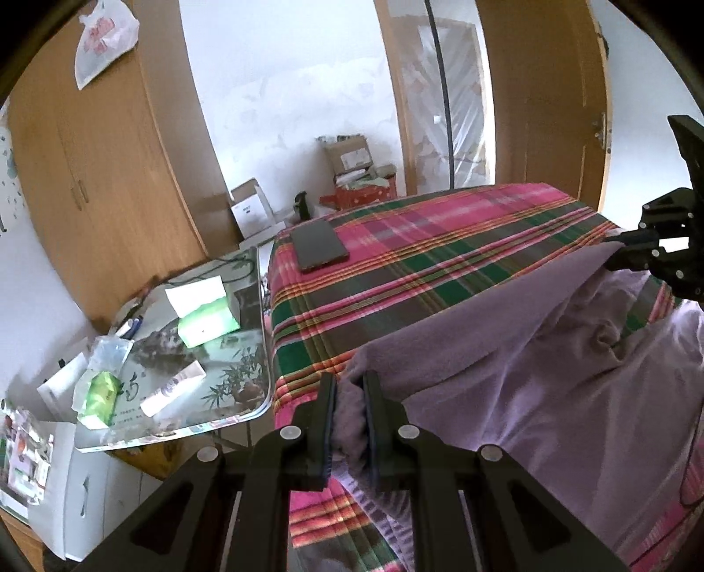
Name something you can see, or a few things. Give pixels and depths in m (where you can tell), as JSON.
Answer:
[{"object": "cluttered glass counter", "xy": [247, 409]}, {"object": "bed", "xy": [440, 264], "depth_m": 0.358}]

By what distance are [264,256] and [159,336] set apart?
72.5cm

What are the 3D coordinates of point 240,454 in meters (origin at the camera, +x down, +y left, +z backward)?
(0.046, 0.034, -0.071)

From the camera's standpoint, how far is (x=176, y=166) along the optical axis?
68.2cm

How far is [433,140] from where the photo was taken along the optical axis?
1.486 metres

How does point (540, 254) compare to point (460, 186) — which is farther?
point (460, 186)

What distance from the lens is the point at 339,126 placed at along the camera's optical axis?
3.715ft

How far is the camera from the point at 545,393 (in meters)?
0.178

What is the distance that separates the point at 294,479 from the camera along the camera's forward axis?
66mm

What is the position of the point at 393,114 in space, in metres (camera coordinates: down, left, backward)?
(-1.008, -0.230, -1.121)

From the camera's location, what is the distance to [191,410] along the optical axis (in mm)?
392

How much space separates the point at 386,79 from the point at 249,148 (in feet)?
2.571

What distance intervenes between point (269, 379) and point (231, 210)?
107.6cm

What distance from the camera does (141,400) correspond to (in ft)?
1.375

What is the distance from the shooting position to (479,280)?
322 millimetres

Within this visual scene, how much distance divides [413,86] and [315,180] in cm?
92.0

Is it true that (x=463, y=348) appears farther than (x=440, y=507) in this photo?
Yes

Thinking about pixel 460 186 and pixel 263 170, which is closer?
pixel 263 170
